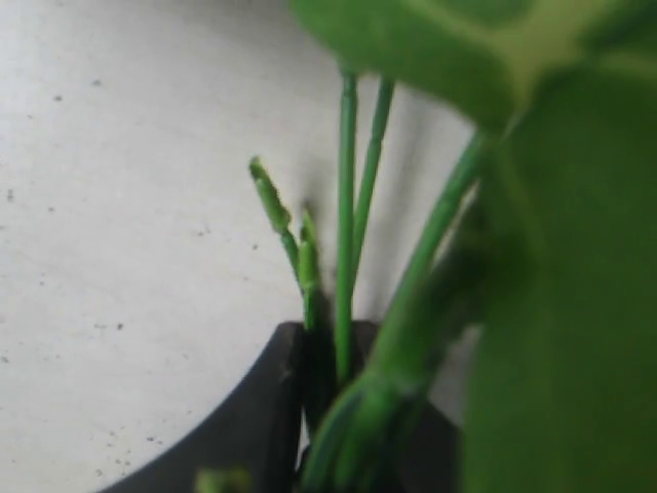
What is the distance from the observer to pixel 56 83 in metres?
0.102

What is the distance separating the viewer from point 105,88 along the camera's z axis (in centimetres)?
10.2

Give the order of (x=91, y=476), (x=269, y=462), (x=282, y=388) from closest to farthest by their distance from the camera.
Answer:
1. (x=269, y=462)
2. (x=282, y=388)
3. (x=91, y=476)

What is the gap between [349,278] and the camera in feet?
0.371

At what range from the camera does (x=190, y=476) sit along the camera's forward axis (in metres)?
0.062

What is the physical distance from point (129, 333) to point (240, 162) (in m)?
0.051

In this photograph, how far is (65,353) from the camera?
0.408ft

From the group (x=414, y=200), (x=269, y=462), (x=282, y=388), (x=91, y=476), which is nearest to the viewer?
(x=269, y=462)

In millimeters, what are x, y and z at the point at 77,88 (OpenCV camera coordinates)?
(-50, -27, 102)

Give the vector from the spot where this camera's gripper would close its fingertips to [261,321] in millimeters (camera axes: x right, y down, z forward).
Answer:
(-15, -9, 0)

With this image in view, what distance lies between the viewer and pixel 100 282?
0.385 feet

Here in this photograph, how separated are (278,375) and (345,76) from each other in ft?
0.192

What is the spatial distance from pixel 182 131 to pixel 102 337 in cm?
5.5

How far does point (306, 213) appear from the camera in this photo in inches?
4.35

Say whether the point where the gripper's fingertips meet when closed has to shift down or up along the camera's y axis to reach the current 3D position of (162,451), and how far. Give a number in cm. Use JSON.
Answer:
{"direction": "down", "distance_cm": 2.7}

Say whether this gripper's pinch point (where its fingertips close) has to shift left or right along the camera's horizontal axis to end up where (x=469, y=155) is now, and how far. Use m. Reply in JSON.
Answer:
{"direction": "right", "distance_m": 0.030}

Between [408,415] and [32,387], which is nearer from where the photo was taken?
[408,415]

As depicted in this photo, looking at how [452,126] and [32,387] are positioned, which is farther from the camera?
[32,387]

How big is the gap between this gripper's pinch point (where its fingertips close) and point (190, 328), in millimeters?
33

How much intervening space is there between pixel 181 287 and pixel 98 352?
28 mm

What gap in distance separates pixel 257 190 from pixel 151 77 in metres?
0.030

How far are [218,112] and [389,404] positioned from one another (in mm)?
65

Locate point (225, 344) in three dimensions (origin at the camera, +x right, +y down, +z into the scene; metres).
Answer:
(-0.025, 0.029, 0.123)

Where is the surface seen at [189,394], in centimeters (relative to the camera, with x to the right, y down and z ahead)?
(-3.5, 4.3, 12.8)

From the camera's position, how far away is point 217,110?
0.103m

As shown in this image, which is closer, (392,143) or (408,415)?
(408,415)

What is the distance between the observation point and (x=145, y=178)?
4.28 inches
